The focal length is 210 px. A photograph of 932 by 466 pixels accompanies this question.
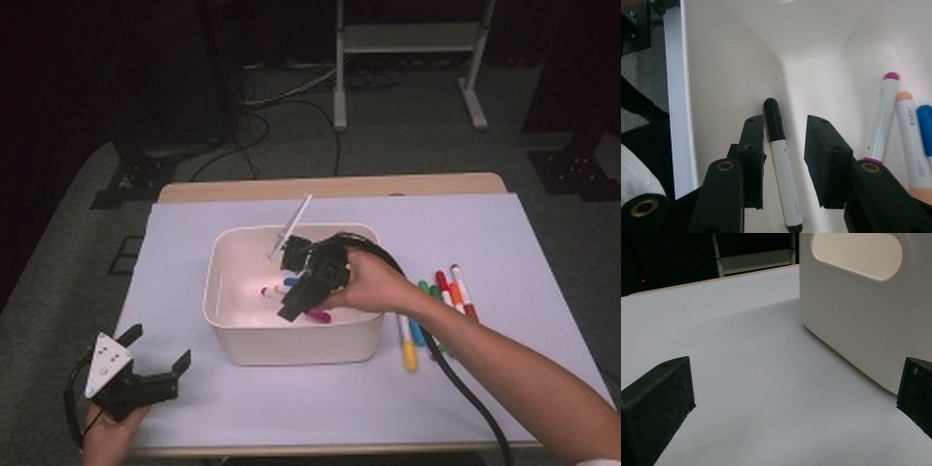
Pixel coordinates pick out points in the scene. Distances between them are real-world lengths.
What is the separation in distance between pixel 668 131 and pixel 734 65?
0.314 metres

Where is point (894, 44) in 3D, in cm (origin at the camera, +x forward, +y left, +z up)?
(22.1, -12.0, 7.4)

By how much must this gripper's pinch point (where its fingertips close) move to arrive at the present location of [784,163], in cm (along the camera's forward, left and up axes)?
(9.0, -0.5, -3.8)

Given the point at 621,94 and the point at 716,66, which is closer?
the point at 716,66

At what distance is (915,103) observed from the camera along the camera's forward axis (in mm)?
209

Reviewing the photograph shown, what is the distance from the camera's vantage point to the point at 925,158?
19.0 cm

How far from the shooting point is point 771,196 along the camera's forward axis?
0.194m

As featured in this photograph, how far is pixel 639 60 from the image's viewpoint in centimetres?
110.1

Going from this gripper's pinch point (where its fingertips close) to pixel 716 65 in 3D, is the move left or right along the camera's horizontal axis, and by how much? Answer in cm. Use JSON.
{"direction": "left", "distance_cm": 4.0}

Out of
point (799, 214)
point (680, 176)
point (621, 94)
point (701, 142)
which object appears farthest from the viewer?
point (621, 94)

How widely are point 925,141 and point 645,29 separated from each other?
1.352 meters

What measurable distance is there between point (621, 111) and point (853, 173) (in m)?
1.279

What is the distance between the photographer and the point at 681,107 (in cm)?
25.6

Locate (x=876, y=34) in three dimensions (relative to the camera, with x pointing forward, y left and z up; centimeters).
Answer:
(21.9, -10.2, 8.3)

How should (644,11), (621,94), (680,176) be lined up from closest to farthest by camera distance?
1. (680,176)
2. (621,94)
3. (644,11)

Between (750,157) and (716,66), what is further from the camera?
(716,66)

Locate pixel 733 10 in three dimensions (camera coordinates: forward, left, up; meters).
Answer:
(0.152, 0.032, 0.078)

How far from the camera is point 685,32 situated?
0.101 m

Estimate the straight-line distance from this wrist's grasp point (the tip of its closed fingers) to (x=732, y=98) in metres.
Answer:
0.056

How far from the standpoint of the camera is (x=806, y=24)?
193mm

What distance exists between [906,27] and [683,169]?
0.896ft

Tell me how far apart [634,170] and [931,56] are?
413 mm

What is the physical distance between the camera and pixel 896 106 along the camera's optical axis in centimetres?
20.5

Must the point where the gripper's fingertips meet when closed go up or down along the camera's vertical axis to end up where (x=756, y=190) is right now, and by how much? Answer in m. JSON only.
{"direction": "down", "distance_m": 0.020}

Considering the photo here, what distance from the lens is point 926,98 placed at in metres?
0.207

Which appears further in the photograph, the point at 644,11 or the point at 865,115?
the point at 644,11

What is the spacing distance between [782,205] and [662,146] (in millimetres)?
274
